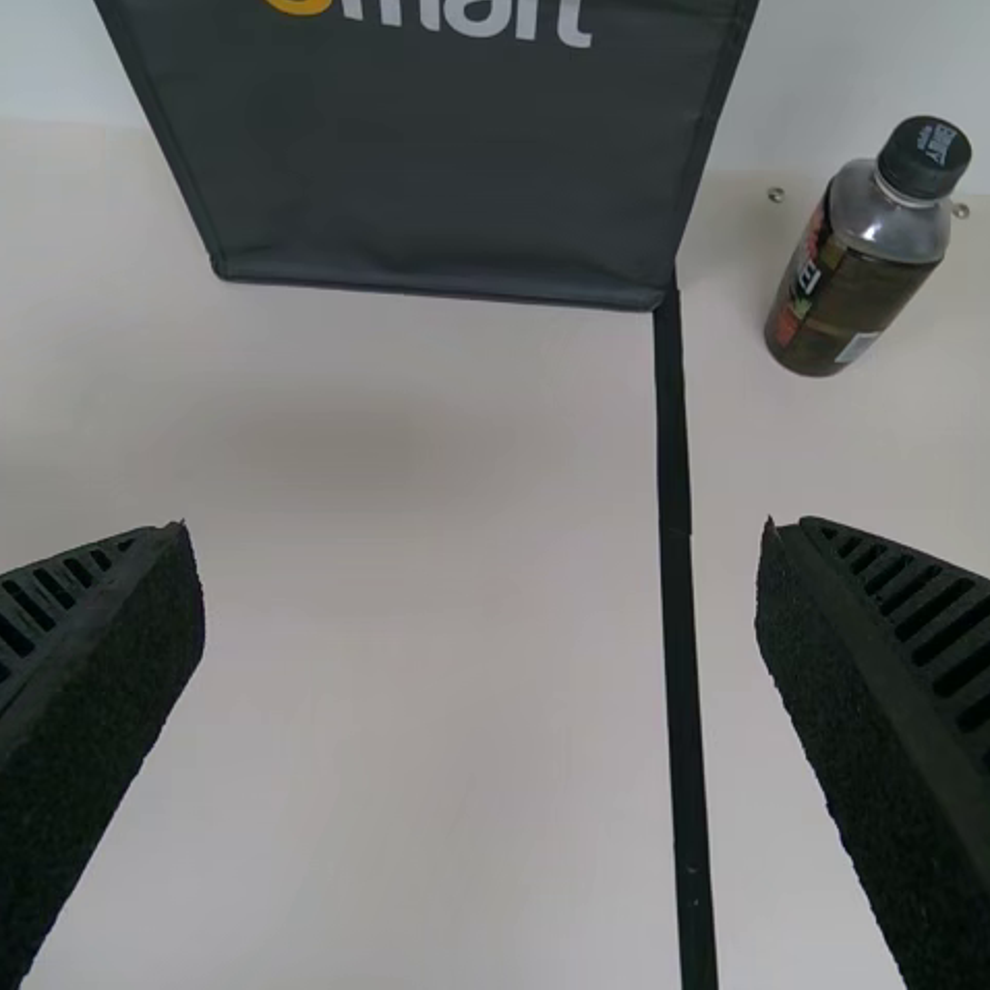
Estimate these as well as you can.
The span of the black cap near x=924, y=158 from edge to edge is 38 mm.
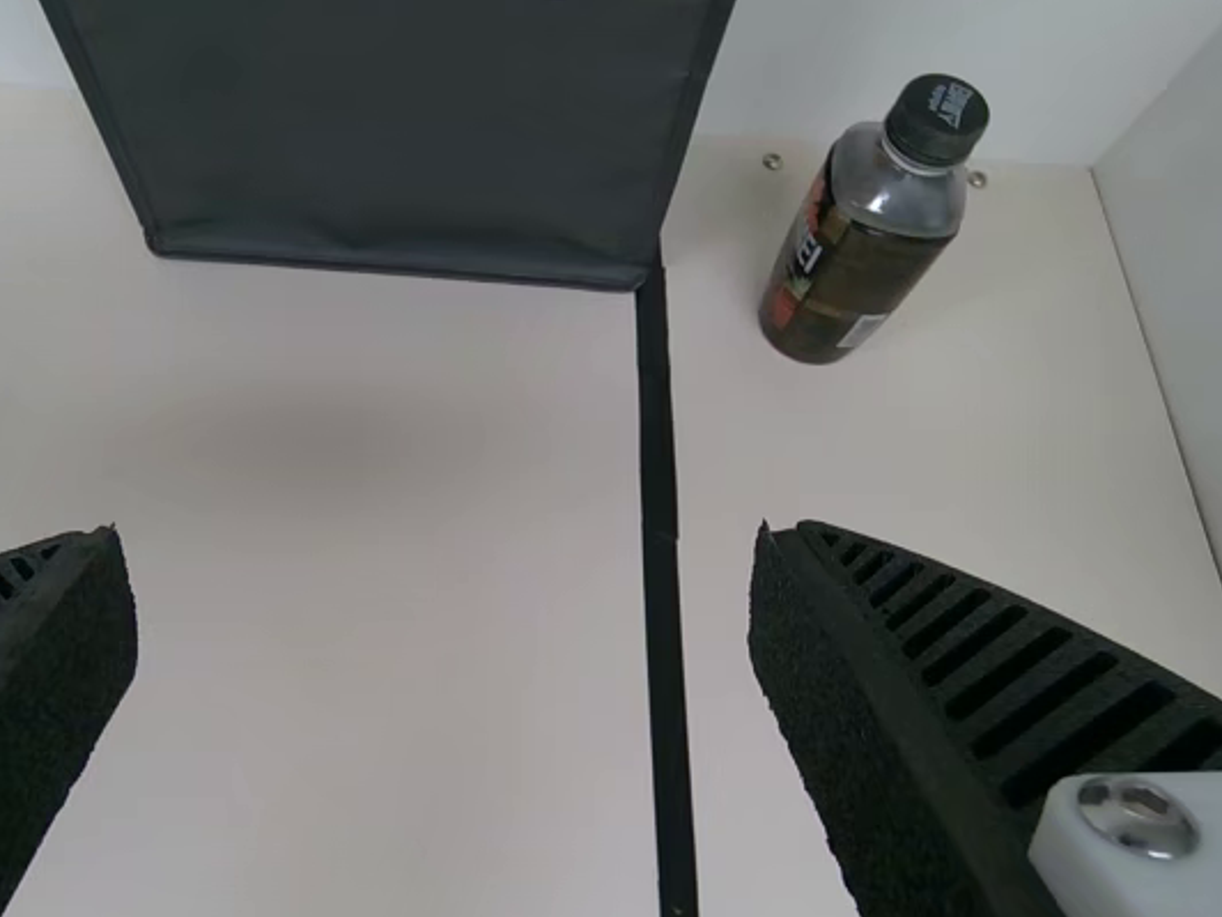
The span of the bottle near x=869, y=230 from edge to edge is 72 mm.
